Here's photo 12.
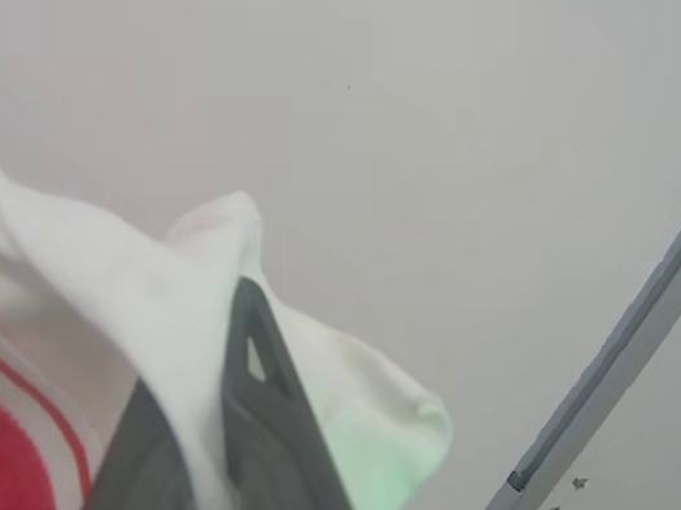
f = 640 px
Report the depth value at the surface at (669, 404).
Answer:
20.9 inches
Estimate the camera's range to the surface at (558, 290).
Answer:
18.5 inches
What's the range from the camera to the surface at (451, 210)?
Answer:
17.5 inches
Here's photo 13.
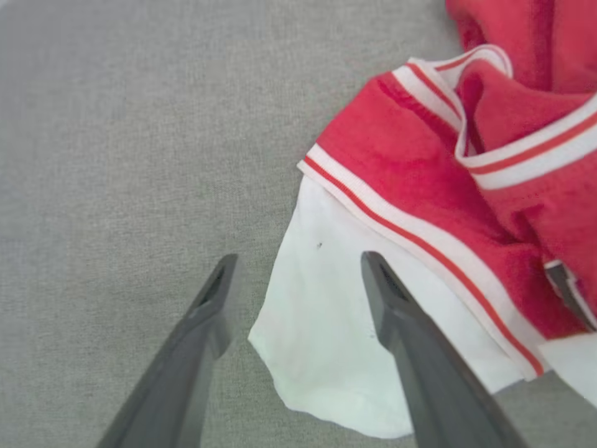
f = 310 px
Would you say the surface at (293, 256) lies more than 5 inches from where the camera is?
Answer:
yep
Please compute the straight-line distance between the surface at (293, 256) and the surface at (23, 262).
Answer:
7.0 inches
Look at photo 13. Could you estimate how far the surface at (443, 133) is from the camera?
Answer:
6.1 inches
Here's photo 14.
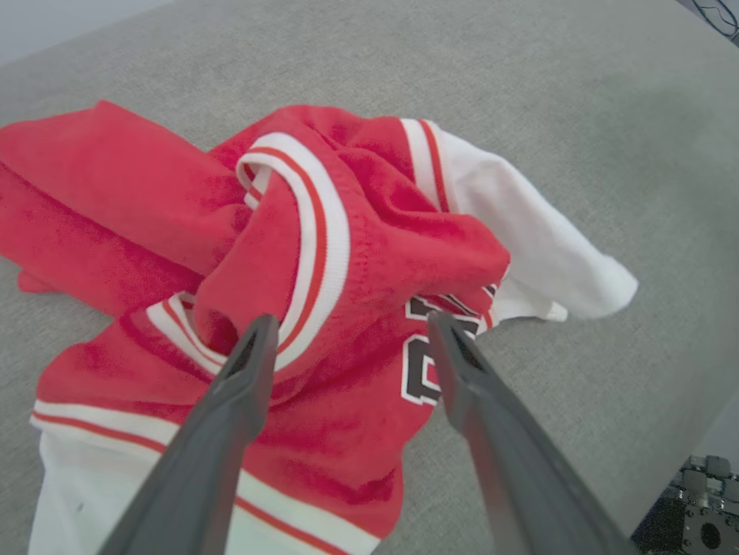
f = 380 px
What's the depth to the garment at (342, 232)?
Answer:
4.9 inches
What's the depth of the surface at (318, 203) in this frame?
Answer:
5.0 inches
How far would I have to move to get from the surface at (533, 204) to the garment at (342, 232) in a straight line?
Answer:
3.4 inches
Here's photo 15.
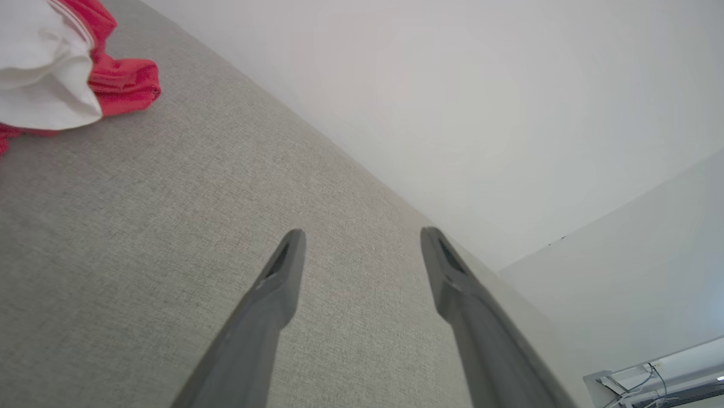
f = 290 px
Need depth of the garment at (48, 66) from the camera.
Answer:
4.7 inches
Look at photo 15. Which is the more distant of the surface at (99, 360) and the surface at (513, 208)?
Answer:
the surface at (513, 208)
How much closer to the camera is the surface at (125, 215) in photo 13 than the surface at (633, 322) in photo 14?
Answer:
1.8 inches
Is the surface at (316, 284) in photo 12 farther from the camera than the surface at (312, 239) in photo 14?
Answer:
yep
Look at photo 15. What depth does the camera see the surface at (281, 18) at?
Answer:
18.0 inches
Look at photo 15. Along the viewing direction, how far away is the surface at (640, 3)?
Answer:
15.9 inches
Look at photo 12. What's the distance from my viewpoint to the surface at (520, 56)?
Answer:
16.0 inches
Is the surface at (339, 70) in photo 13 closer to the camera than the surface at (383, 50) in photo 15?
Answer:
yep
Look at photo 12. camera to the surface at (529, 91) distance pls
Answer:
16.3 inches
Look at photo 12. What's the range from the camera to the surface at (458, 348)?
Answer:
19.3 inches
